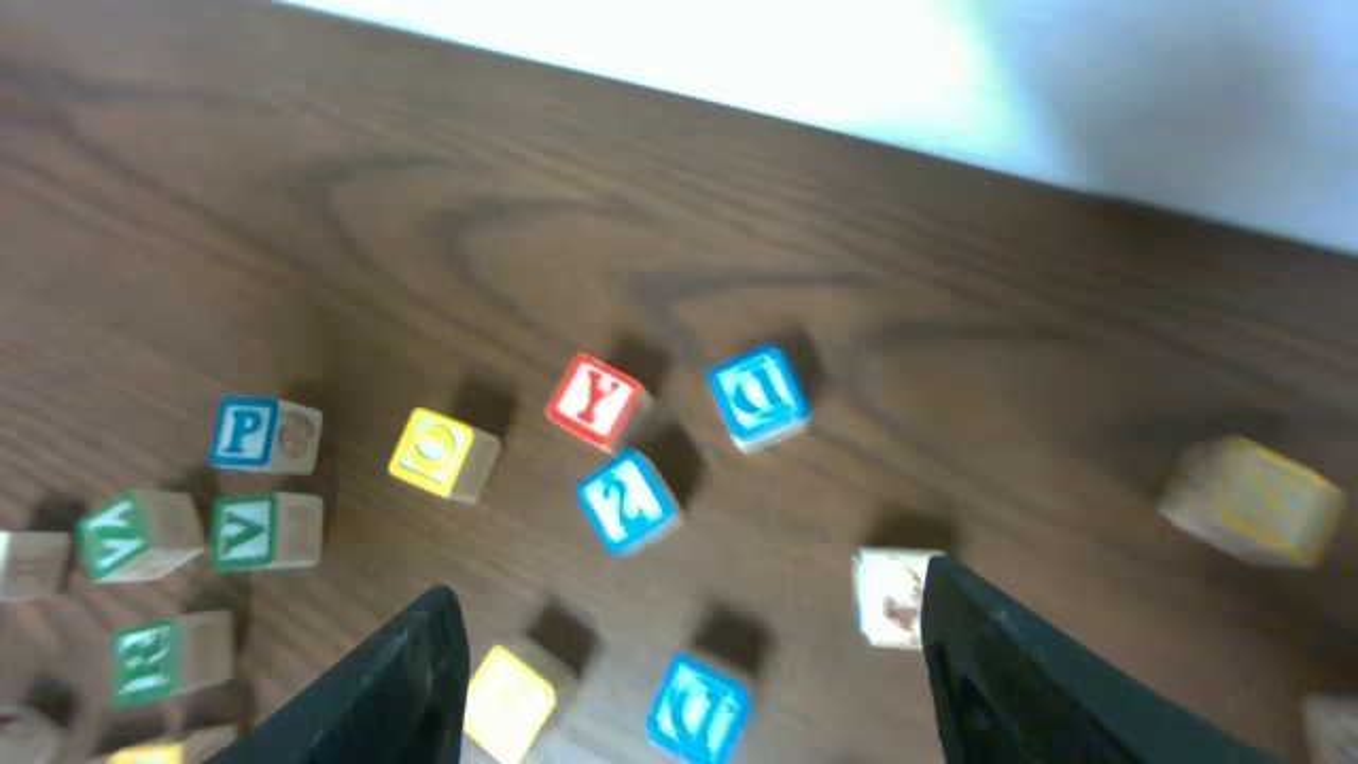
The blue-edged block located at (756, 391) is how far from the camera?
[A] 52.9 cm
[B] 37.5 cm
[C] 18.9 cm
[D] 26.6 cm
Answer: [D] 26.6 cm
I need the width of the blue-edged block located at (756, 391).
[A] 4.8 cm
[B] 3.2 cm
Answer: [B] 3.2 cm
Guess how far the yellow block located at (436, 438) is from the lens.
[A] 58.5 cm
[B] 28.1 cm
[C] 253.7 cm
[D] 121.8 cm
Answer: [B] 28.1 cm
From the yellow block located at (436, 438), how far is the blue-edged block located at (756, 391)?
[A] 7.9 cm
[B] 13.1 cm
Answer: [B] 13.1 cm
